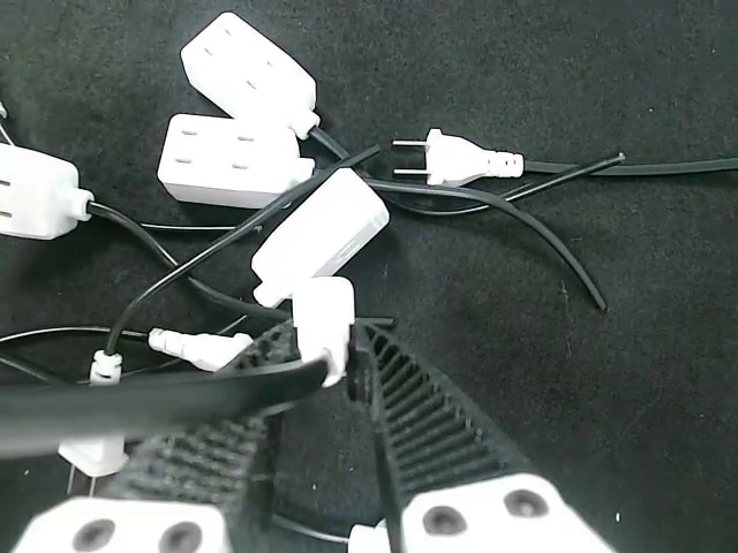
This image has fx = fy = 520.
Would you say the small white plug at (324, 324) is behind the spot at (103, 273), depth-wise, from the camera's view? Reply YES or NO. NO.
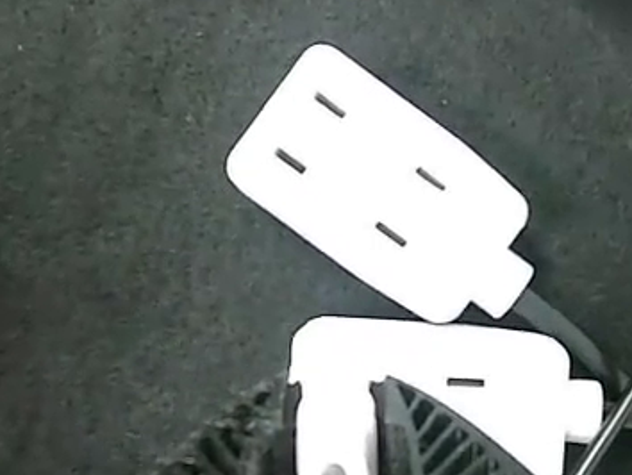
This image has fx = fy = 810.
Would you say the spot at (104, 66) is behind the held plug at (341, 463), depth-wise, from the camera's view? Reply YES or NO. YES.
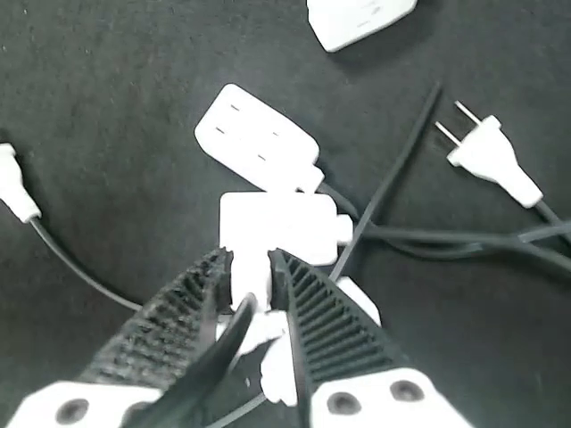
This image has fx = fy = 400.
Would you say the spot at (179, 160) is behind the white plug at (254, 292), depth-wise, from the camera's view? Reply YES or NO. YES.
